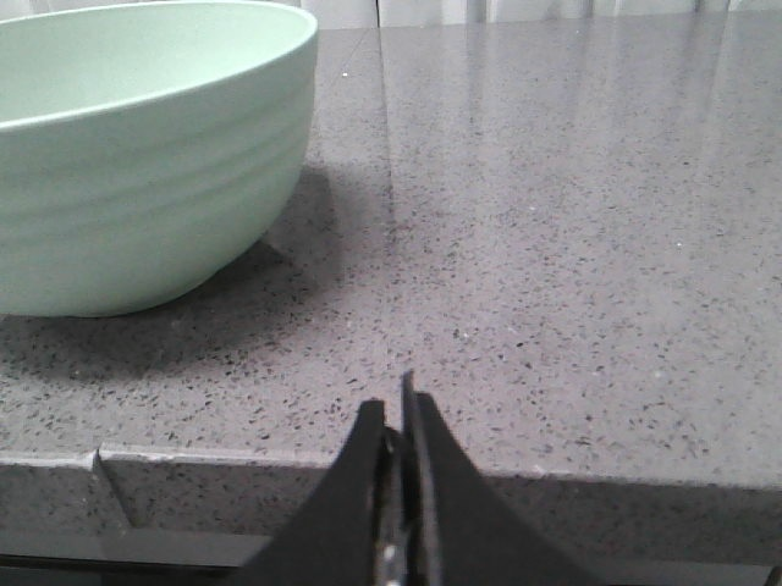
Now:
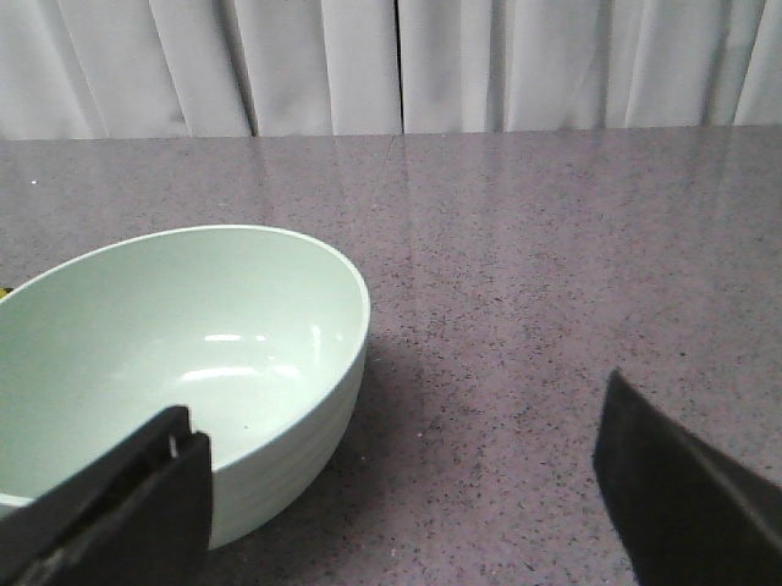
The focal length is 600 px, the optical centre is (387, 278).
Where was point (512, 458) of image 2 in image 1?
[492, 246]
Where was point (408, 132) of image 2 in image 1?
[384, 26]
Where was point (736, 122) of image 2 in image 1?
[732, 8]
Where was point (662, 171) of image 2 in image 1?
[656, 41]
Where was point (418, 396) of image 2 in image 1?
[385, 205]
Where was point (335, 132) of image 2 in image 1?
hidden
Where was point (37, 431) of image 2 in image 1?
out of view
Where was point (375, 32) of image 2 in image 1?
out of view
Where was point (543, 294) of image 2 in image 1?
[528, 128]
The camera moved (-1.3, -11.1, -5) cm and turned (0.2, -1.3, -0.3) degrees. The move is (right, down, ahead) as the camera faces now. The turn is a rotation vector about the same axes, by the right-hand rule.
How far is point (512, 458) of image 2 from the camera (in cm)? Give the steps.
Match in image 1: (492, 246)
Lens distortion: small
Without the rotation = (492, 246) rotated by (-0.2, 1.3, 0.3) degrees = (506, 249)
Parallax in y = 249 − 458 = -209 px
Pixels from centre = 249 − 278 = -29 px
Depth = (focal length × move down − pixels from centre × move ahead) ÷ parallax = (600 × (-11.1) − (-29) × (-5)) ÷ (-209) = (-6660 − 145) ÷ (-209) = -6805 ÷ (-209) = 32.6 cm
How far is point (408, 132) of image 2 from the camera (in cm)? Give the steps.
Match in image 1: (384, 26)
Lens distortion: small
Without the rotation = (384, 26) rotated by (-0.2, 1.3, 0.3) degrees = (399, 28)
Parallax in y = 28 − 132 = -104 px
Pixels from centre = 28 − 278 = -250 px
Depth = (focal length × move down − pixels from centre × move ahead) ÷ parallax = (600 × (-11.1) − (-250) × (-5)) ÷ (-104) = (-6660 − 1250) ÷ (-104) = -7910 ÷ (-104) = 76.1 cm
